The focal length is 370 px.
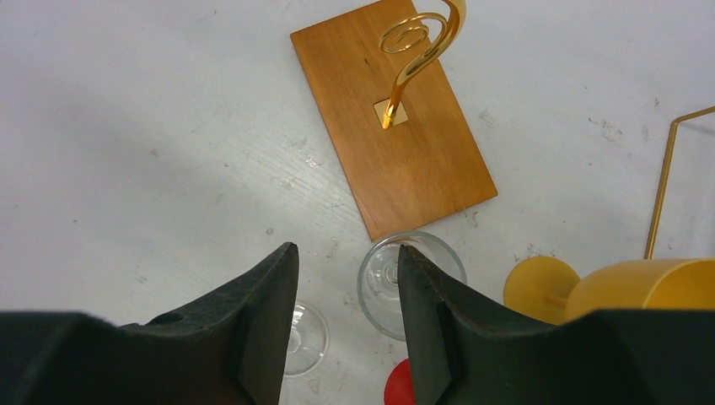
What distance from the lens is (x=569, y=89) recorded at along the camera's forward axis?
13.95 inches

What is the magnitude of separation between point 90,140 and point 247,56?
0.173 meters

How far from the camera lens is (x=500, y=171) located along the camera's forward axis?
1.137 ft

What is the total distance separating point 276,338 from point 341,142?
245 millimetres

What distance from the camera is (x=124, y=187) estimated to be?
34.8cm

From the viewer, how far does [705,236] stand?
337 mm

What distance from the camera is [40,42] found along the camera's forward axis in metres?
0.364

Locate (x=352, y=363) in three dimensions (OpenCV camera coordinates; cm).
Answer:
(-0.2, 14.5, 32.9)

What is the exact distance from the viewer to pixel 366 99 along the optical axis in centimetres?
33.4

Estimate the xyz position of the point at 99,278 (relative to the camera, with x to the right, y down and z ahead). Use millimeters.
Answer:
(-239, 71, 339)

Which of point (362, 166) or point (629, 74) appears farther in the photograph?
point (629, 74)

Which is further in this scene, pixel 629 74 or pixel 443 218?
pixel 629 74

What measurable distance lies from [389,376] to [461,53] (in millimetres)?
313

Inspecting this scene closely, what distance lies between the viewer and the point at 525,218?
342 millimetres

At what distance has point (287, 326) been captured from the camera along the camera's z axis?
12.1cm

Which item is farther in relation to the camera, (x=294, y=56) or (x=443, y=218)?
(x=294, y=56)

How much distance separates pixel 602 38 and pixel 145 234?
0.485 metres
